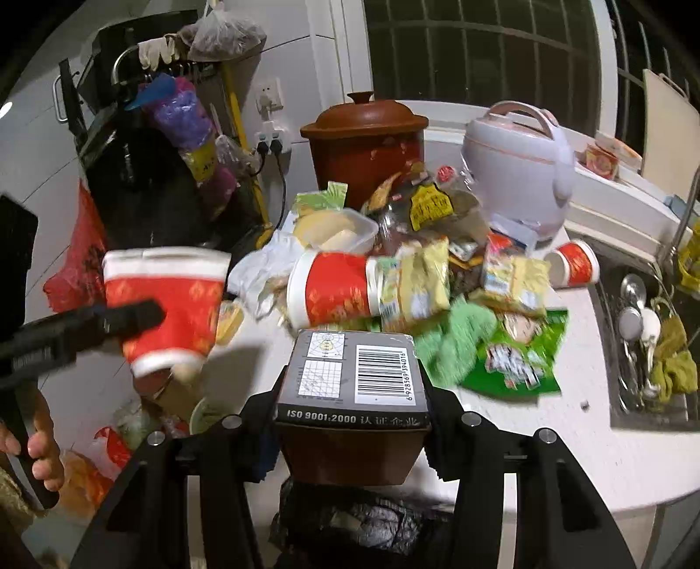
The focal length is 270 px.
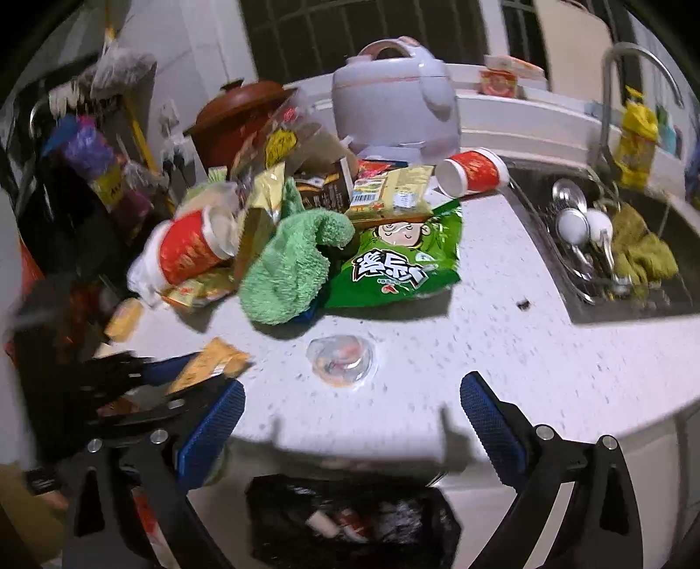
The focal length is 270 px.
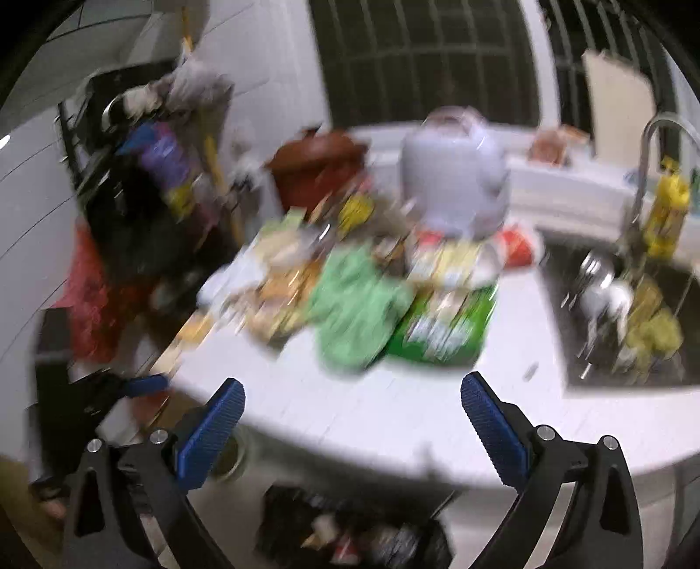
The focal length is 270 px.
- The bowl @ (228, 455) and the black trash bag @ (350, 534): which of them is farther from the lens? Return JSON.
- {"result": "bowl"}
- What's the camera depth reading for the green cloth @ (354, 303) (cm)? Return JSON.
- {"result_cm": 25.5}
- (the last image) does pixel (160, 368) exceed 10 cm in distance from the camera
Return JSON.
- {"result": true}
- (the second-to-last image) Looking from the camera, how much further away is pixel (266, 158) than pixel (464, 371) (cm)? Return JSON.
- {"result_cm": 10.5}
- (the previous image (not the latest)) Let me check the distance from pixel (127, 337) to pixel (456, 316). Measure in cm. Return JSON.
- {"result_cm": 36.8}
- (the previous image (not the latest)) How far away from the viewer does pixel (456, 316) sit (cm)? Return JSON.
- {"result_cm": 19.1}
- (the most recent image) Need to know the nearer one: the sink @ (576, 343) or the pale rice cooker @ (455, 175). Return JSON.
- {"result": "sink"}
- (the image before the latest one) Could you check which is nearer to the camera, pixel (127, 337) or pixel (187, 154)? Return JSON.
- {"result": "pixel (127, 337)"}
